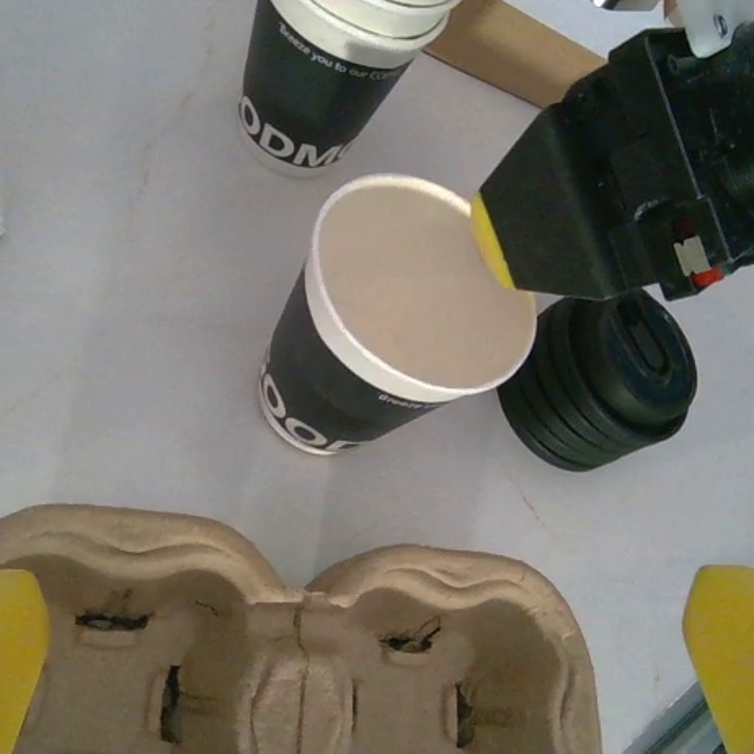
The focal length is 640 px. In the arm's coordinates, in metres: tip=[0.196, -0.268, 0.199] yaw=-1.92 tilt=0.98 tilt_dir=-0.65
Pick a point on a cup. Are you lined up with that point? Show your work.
Cup: pixel (430, 345)
Going straight down, the gripper lands at: (186, 648)
Gap right in the image ≈ 0.058 m
Gap up in the image ≈ 0.090 m
Image right, in the arm's axes = (cos(yaw), sin(yaw)) = (cos(-1.92), sin(-1.92)) = (-0.342, -0.940)
Image up, in the arm's axes = (-sin(yaw), cos(yaw)) = (0.940, -0.342)
Move = gap right · image right + gap up · image up = 0.058 · (-0.342, -0.940) + 0.090 · (0.940, -0.342) = (0.065, -0.085) m
New position = tip + move = (0.196, -0.268) + (0.065, -0.085) = (0.261, -0.353) m
Length of the move = √(0.065² + (-0.085)²) = 0.107 m
Lined up (within 0.02 m)? 0.107 ≥ 0.02, so no
